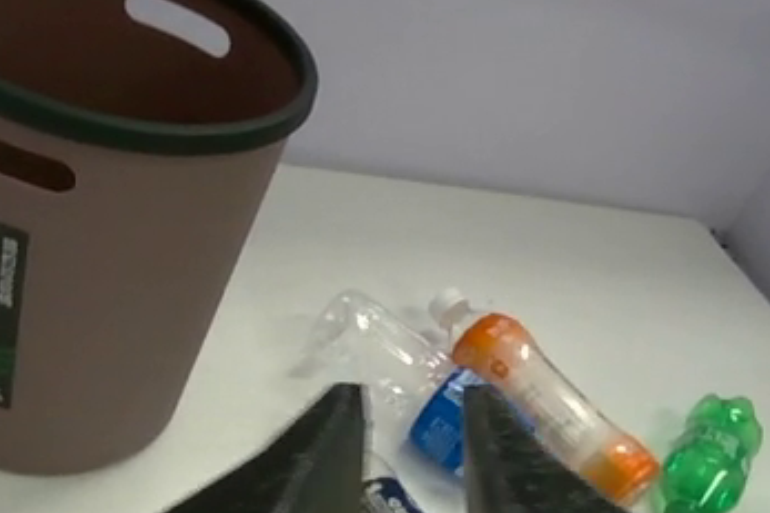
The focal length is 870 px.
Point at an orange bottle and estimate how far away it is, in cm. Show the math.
Pixel: (493, 347)
Edge pixels: (438, 296), (642, 487)
Span in pixels = √((642 - 438)² + (487 - 296)²) = 279 px
True span ≈ 21.3 cm
Depth = focal length · true span / span in pixels = 870 · 21.3 / 279 = 66.4 cm
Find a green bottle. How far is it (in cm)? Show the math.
Pixel: (711, 458)
Edge pixels: (671, 449), (744, 486)
Span in pixels = √((744 - 671)² + (486 - 449)²) = 82 px
True span ≈ 5.9 cm
Depth = focal length · true span / span in pixels = 870 · 5.9 / 82 = 62.6 cm
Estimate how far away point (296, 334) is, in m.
0.65
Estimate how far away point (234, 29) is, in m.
0.47
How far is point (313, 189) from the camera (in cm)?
80.2
